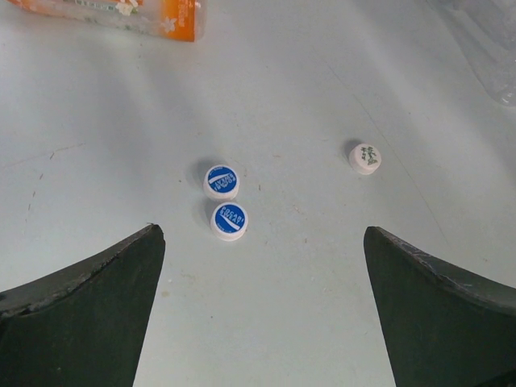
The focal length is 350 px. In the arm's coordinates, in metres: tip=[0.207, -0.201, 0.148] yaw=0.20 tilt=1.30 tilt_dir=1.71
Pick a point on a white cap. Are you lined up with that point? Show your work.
White cap: pixel (230, 215)
Going straight down, the gripper lands at: (226, 285)
Offset right in the picture ≈ 0.000 m
Offset up in the picture ≈ 0.053 m
Picture right, in the arm's axes = (cos(yaw), sin(yaw)) = (cos(0.20), sin(0.20)) = (0.980, 0.199)
Picture up, in the arm's axes = (-sin(yaw), cos(yaw)) = (-0.199, 0.980)
Move = offset right × picture right + offset up × picture up = 0.000 × (0.980, 0.199) + 0.053 × (-0.199, 0.980) = (-0.011, 0.052) m
Goal = tip + move = (0.207, -0.201) + (-0.011, 0.052) = (0.196, -0.149) m
Distance to move = √((-0.011)² + 0.052²) = 0.053 m
Lined up (within 0.02 m)? 0.053 ≥ 0.02, so no
